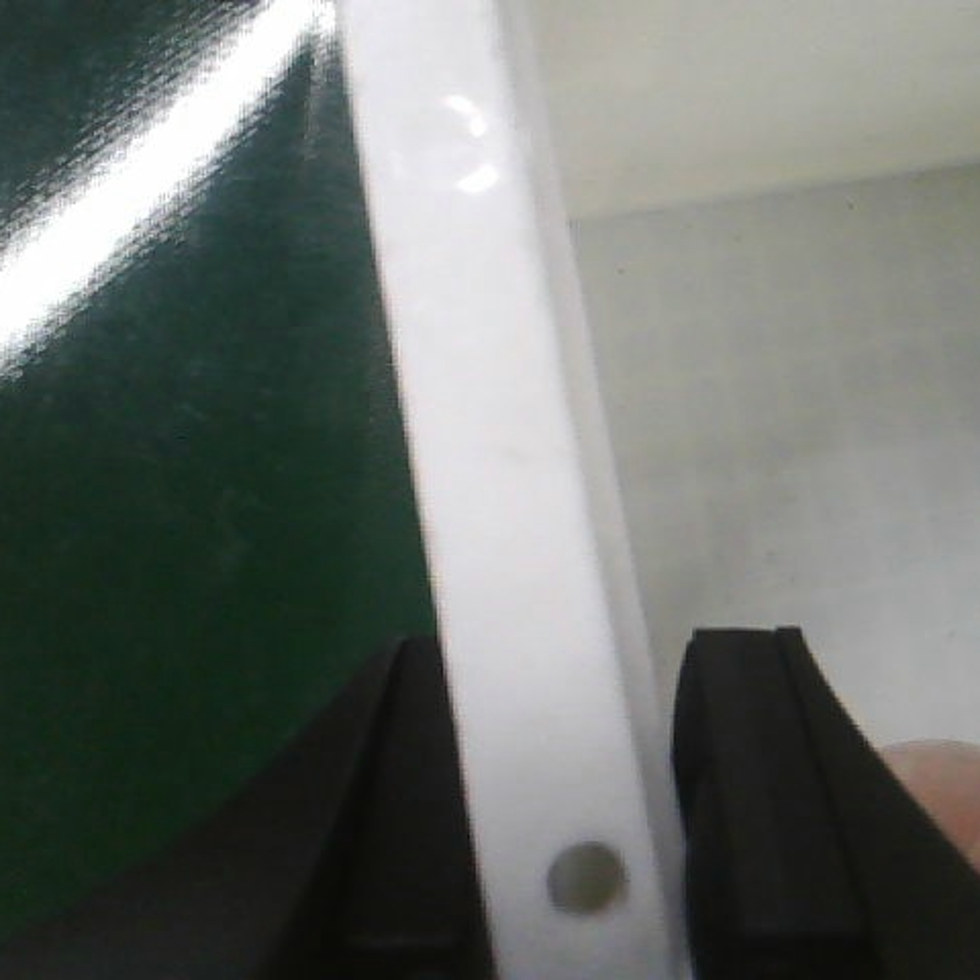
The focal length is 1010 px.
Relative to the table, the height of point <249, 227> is 0 millimeters.
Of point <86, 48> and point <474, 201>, point <86, 48> is lower.
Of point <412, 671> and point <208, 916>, point <412, 671> is lower.
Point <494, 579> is 217 millimeters above the table.
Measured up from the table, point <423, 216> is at 215 millimeters.
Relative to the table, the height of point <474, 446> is 216 millimeters.
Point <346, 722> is 209 millimeters above the table.
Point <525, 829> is 223 millimeters above the table.
